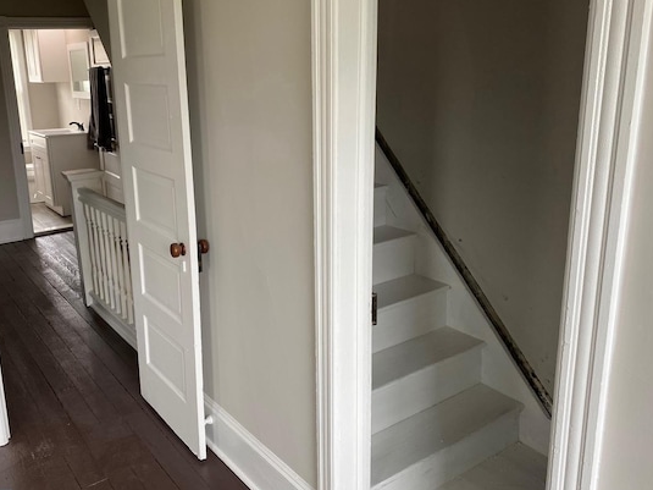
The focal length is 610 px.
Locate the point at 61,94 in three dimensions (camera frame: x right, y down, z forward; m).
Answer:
(-3.70, -2.10, 8.35)

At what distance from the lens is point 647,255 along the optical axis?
1084 mm

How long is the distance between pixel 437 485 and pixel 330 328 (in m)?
0.99

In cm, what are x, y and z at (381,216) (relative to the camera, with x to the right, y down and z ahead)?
(27, -14, 307)

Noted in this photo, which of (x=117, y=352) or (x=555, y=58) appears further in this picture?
(x=117, y=352)

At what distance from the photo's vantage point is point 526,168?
253cm

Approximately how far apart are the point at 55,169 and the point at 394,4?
16.9 ft

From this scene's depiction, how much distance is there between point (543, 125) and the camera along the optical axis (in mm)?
2437

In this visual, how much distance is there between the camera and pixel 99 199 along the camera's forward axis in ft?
11.9

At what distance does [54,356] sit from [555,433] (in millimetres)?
3119

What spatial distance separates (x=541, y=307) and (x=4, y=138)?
17.1 feet

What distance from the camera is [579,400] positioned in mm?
1225

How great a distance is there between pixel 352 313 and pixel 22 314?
125 inches

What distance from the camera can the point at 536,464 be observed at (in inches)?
102

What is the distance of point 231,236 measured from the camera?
229cm

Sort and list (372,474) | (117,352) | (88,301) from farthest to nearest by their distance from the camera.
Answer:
(88,301), (117,352), (372,474)

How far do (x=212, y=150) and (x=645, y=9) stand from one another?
1.61 m

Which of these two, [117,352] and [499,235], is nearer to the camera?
[499,235]

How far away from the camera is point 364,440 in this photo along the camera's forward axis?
2.01m

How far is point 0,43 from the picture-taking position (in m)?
5.49

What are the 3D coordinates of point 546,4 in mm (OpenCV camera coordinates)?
(841, -921, 2337)

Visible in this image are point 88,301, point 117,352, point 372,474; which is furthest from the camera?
point 88,301

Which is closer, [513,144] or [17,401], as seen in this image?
[513,144]
